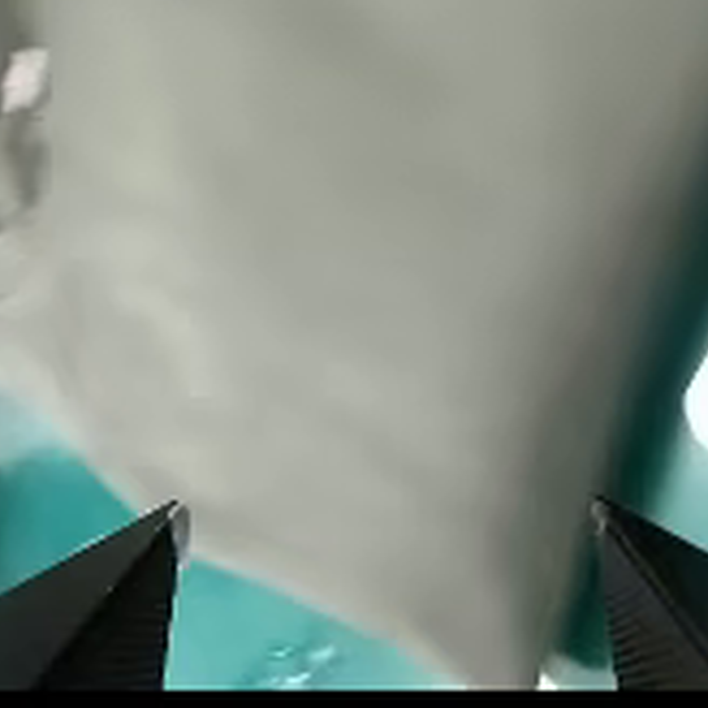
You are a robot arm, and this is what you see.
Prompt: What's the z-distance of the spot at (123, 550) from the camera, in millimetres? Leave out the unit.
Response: 144

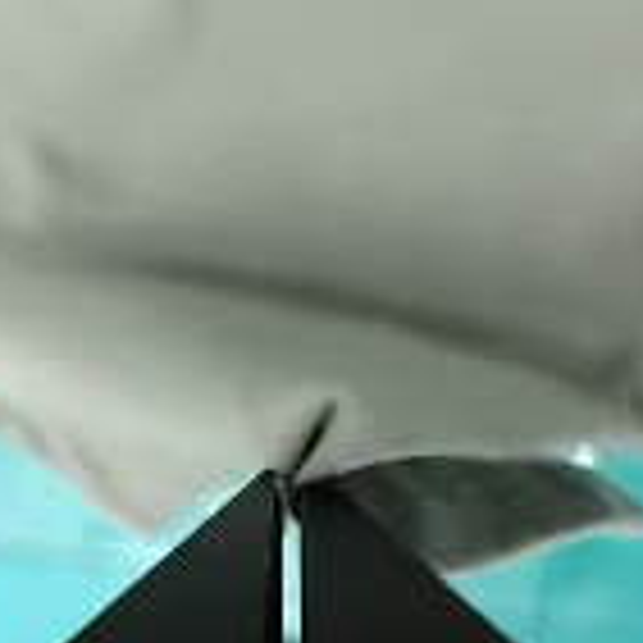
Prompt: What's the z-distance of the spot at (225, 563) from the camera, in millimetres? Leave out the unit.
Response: 128

